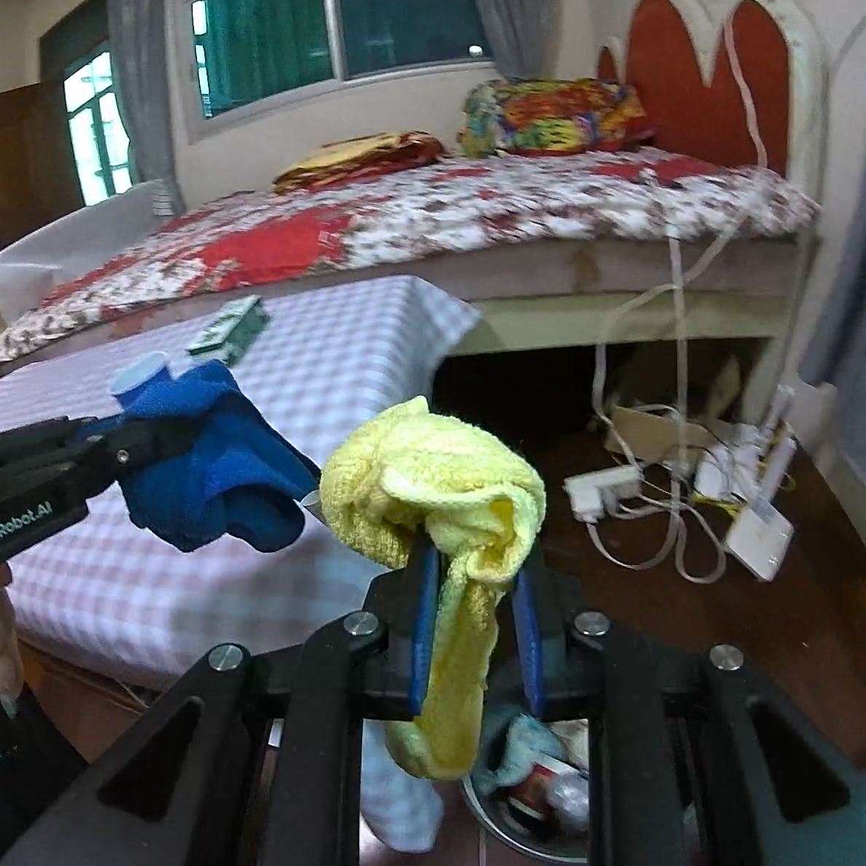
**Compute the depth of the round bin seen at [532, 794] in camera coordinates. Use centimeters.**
About 39.3 cm from the camera.

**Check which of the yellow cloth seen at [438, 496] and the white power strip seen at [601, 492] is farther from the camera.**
The white power strip is the more distant one.

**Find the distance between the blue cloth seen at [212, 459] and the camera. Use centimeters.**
Estimated at 15.6 cm.

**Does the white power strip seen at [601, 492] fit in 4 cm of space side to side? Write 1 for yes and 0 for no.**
0

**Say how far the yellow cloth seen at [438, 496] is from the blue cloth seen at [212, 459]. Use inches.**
About 4.4 in, straight-line.

